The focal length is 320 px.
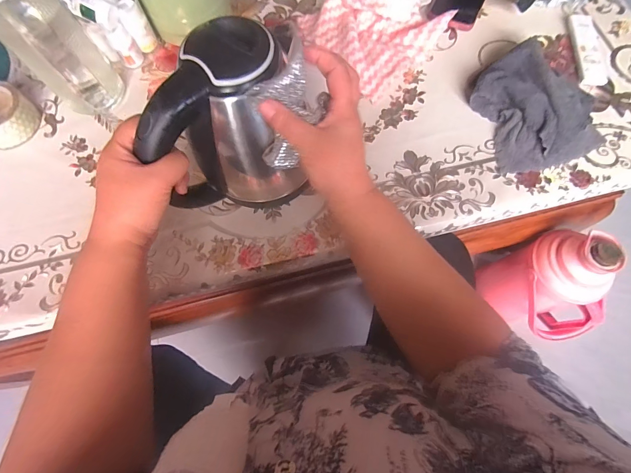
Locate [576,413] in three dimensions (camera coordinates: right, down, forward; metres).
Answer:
(0.177, 0.119, 0.210)

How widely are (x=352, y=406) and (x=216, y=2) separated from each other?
0.608 metres

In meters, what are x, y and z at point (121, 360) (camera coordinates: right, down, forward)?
(-0.169, 0.108, 0.283)

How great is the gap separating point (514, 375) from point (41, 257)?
552mm

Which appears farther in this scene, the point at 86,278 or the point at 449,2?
the point at 449,2

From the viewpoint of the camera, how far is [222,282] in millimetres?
418

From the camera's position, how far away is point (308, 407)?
259mm

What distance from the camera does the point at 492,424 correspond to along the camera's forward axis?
8.54 inches

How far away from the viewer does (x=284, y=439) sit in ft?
0.780

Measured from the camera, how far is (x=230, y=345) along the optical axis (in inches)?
40.96

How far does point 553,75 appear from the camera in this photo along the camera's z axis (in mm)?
448

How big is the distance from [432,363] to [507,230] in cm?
44.9

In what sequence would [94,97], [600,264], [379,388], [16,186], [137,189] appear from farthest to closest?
1. [600,264]
2. [94,97]
3. [16,186]
4. [137,189]
5. [379,388]

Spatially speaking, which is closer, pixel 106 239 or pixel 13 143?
pixel 106 239

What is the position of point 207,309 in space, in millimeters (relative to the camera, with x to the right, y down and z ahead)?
(-203, 137, 609)

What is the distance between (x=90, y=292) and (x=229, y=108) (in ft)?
0.679

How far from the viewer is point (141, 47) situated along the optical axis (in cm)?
51.3

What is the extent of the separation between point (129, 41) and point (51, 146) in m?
0.197

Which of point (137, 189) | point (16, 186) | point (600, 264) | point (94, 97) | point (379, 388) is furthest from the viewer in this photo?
point (600, 264)

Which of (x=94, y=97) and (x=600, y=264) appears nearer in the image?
(x=94, y=97)

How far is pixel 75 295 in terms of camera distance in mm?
275

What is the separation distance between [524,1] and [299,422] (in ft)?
2.293

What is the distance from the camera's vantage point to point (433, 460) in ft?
0.642
